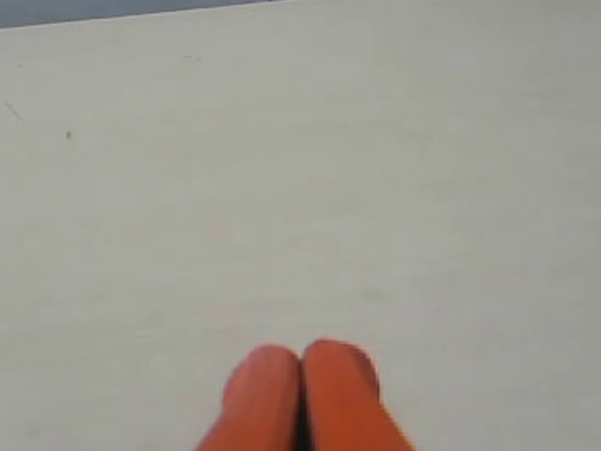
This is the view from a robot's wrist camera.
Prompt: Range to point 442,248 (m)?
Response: 0.407m

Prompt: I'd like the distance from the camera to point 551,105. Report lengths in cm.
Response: 51.1cm

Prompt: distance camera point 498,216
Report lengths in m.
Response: 0.426m

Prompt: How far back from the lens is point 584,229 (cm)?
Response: 41.5cm

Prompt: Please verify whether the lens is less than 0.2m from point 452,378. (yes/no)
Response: no

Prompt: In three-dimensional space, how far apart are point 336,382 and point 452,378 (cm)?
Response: 24.8cm

